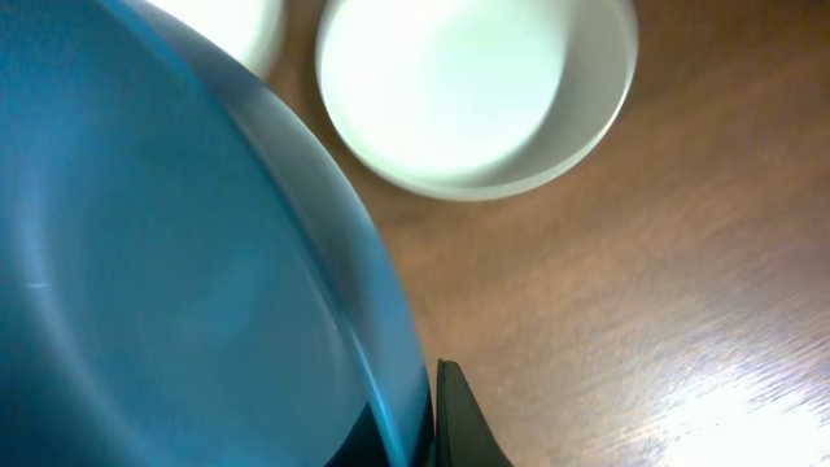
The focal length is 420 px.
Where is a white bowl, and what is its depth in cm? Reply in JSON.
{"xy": [474, 86], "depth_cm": 31.9}
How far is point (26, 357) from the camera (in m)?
0.149
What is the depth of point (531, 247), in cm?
28.7
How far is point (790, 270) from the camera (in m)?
0.261
